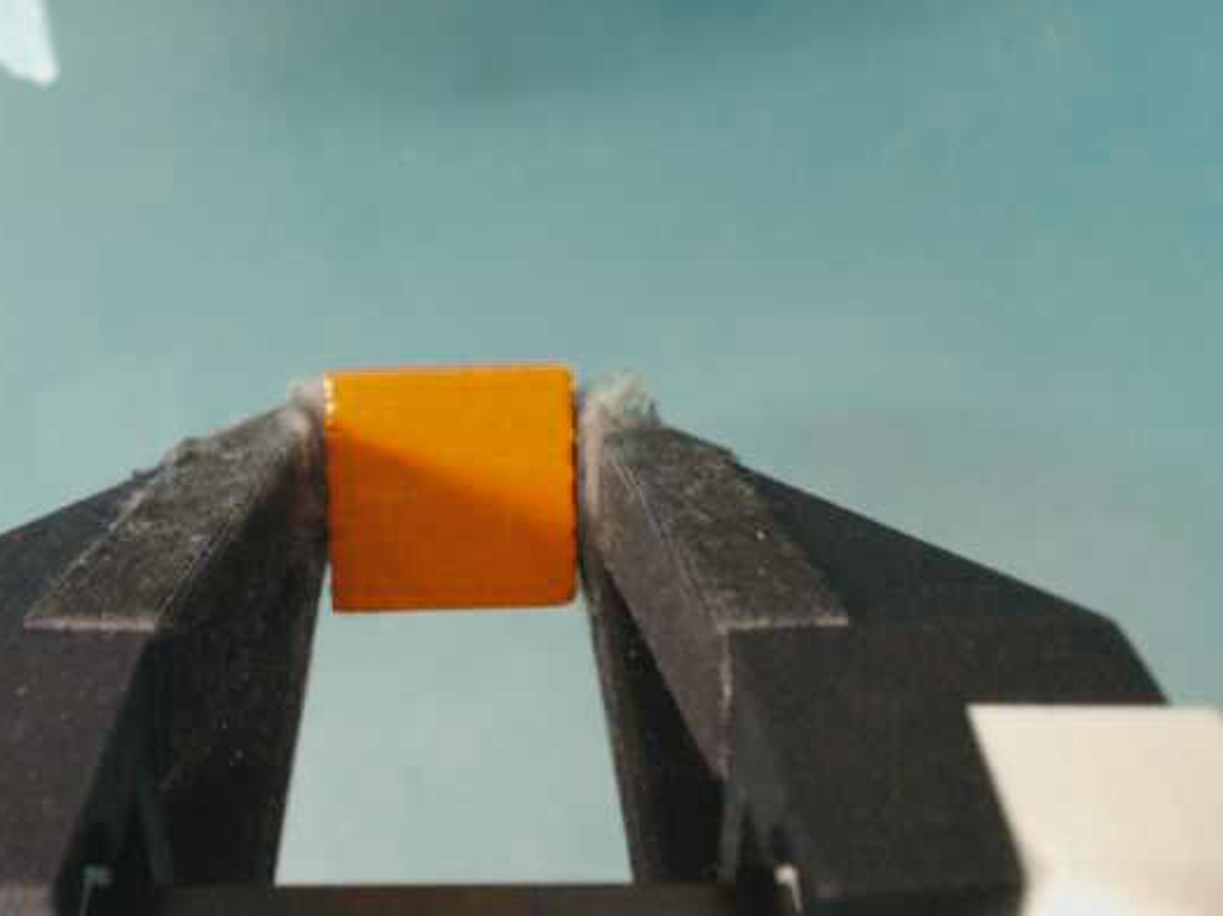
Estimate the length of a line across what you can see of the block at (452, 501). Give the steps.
Actual span: about 2.4 cm
Edges: (449, 369), (456, 610)
Apparent span = sqrt((456 - 449)^2 + (610 - 369)^2) = 241 px
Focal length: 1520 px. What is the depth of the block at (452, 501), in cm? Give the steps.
Depth = focal length * actual span / apparent span = 1520 * 2.4 / 241 = 15.1 cm
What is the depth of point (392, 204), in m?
0.24
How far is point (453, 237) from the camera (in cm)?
24.5
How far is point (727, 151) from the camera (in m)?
0.24
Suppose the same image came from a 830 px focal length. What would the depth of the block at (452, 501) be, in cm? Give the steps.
Depth = focal length * actual span / apparent span = 830 * 2.4 / 241 = 8.3 cm
